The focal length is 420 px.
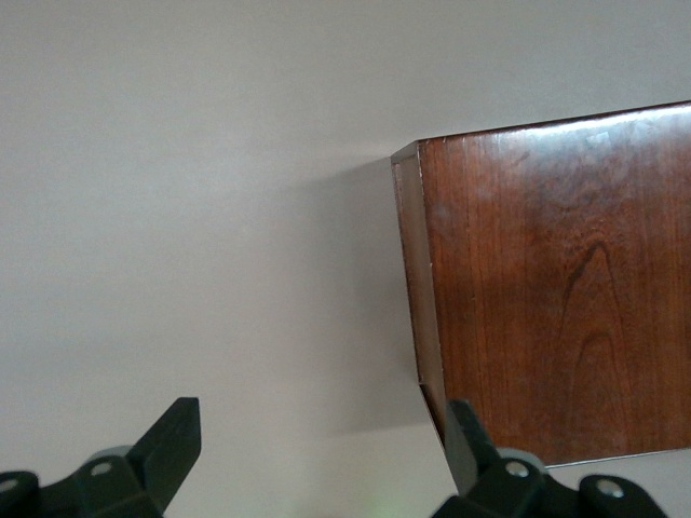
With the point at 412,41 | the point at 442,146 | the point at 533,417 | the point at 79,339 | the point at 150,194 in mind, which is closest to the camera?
the point at 442,146

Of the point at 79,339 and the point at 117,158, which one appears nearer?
the point at 117,158

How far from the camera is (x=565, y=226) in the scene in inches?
14.98

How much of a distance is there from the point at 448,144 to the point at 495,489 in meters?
0.32

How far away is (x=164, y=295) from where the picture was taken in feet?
2.00

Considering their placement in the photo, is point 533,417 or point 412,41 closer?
point 533,417

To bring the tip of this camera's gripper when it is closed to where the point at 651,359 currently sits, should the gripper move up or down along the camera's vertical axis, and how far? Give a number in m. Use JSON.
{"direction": "down", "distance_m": 0.031}

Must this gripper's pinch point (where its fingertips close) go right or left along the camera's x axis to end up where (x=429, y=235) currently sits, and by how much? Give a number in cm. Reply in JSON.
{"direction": "right", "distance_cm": 8.4}

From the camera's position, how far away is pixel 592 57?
55.3 cm

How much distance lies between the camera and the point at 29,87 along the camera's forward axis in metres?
0.56

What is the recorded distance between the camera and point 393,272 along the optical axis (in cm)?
60.5

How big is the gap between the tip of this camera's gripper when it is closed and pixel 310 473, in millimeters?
571

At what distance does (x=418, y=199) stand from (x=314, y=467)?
1.580ft

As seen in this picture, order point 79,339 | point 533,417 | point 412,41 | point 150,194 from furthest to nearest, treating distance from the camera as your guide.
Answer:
point 79,339 > point 150,194 > point 412,41 > point 533,417

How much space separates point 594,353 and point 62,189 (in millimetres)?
692

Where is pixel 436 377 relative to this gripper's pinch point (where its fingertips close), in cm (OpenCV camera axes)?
(10.4, 5.9, 28.2)

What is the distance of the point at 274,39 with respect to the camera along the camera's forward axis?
21.55 inches

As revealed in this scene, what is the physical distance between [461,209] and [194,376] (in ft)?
1.56

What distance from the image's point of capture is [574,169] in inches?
14.63

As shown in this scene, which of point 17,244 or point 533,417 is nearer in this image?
point 533,417

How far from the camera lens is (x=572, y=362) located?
15.91 inches

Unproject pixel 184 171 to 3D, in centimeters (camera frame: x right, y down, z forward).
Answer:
(-22.9, -12.9, 57.8)

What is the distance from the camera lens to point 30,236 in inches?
23.38

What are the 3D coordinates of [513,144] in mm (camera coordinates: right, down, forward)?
(145, -106, 368)

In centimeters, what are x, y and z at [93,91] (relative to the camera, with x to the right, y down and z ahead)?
(-34.4, -23.3, 55.8)

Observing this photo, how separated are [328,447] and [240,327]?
23.6 cm

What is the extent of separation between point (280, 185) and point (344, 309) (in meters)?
0.20
